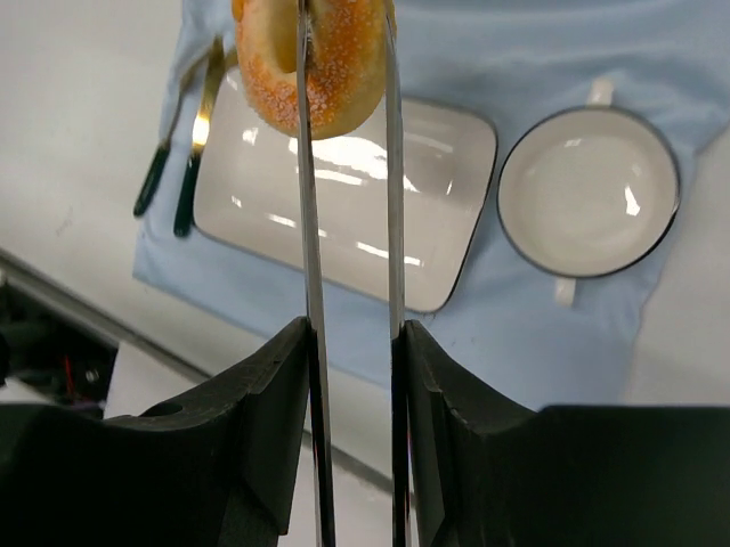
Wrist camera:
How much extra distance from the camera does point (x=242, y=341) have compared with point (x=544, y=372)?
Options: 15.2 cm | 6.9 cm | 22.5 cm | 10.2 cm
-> 10.2 cm
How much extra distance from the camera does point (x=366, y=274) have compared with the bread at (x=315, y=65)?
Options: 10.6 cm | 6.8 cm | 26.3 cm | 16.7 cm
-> 16.7 cm
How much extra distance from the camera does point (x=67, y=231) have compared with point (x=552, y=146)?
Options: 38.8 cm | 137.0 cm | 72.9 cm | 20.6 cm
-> 20.6 cm
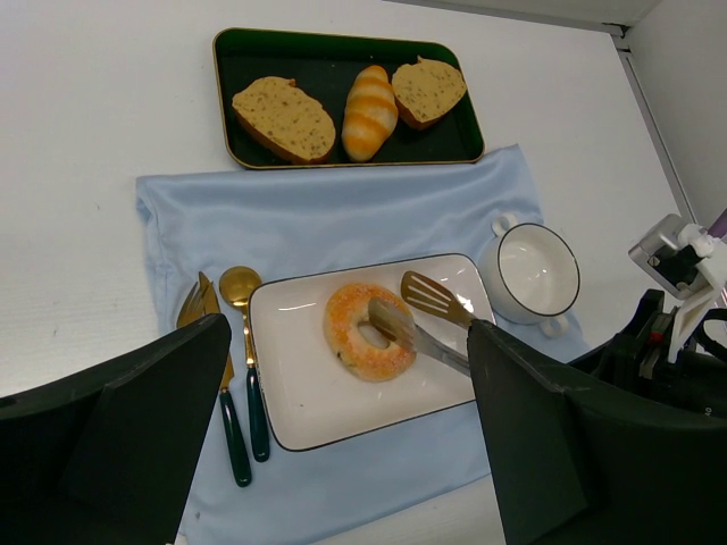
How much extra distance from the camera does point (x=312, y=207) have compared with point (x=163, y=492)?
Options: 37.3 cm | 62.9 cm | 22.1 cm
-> 37.3 cm
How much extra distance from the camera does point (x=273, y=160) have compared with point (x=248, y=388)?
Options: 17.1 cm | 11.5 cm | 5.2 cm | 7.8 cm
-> 7.8 cm
